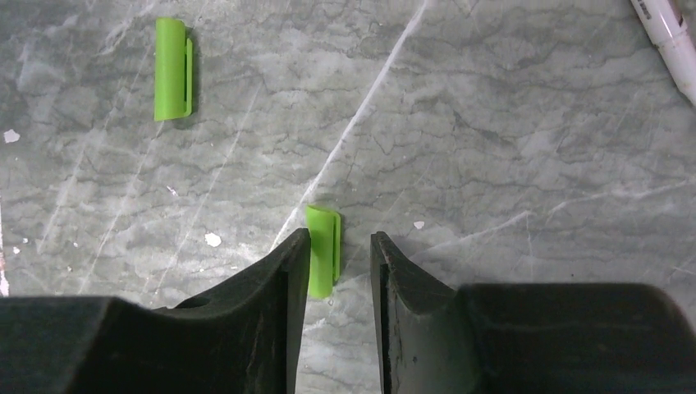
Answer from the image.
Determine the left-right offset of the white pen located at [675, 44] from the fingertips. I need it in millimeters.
120 mm right
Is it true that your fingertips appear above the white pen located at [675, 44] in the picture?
no
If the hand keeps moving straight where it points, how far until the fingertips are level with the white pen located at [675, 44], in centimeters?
4.1 cm
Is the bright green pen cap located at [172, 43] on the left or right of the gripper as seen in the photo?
left
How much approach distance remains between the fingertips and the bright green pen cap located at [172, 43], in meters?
0.060 m
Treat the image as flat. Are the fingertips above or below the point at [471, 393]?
above
